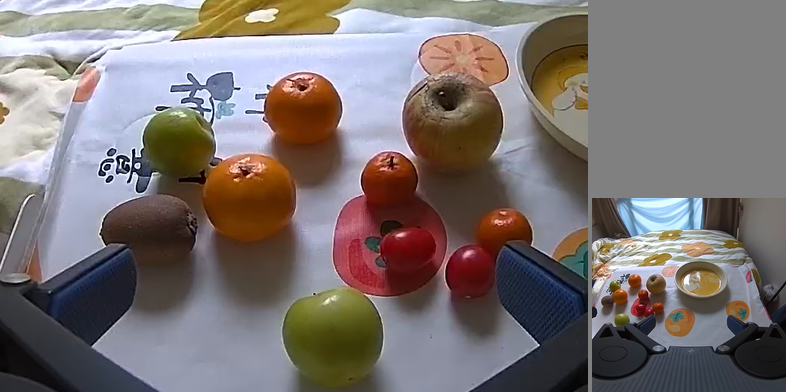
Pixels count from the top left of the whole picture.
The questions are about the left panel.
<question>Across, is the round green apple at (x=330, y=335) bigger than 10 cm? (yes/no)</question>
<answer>No</answer>
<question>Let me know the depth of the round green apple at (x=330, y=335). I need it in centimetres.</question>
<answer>27.6</answer>
